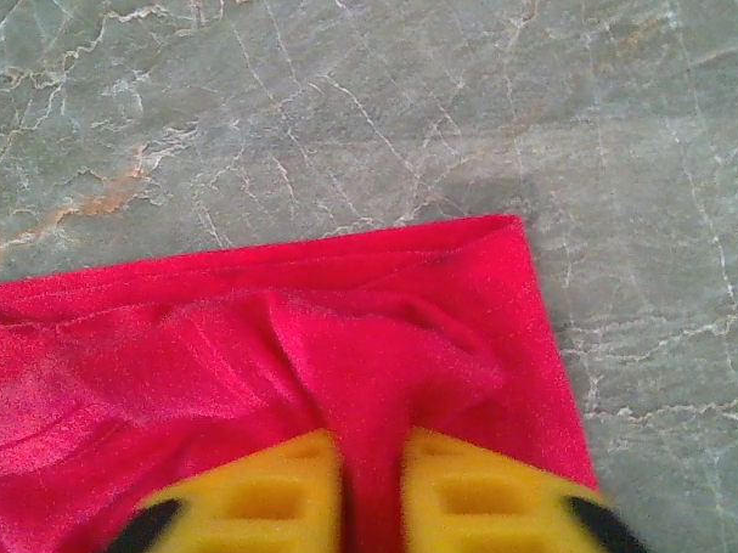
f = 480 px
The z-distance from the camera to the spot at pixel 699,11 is 96 millimeters.
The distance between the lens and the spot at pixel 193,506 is 63 millimeters.
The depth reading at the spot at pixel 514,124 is 106 millimeters.
